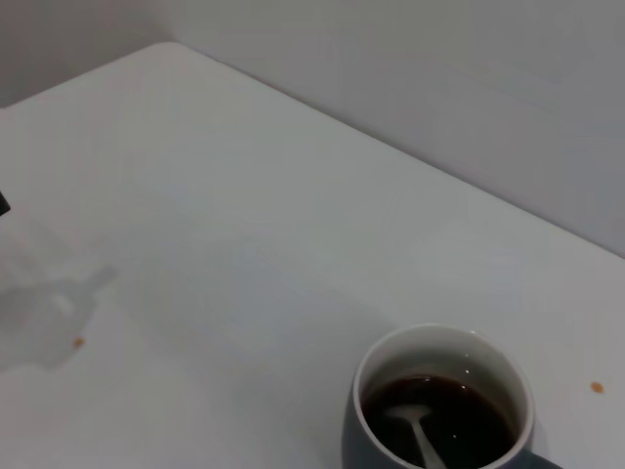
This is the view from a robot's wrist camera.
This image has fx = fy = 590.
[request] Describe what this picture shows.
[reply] A dark-sided cup with a white rim and dark liquid inside stands on a mostly empty white surface next to a plain grey wall.
[request] What's the distance to the cup @ (441, 411) from the camera position?
[reply] From where the picture was taken, the cup @ (441, 411) is about 319 mm away.
[request] Distance of pixel (520, 127) from the lens?
[reply] Pixel (520, 127) has a depth from the camera of 428 mm.
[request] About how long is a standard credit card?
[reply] A standard credit card is about 8.6 centimeters long.
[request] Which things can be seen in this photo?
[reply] A cup holding dark liquid and a pale stick-like object, a white table with a few small brownish-orange specks, and a plain grey wall.
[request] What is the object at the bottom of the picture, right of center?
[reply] A cup with dark liquid inside
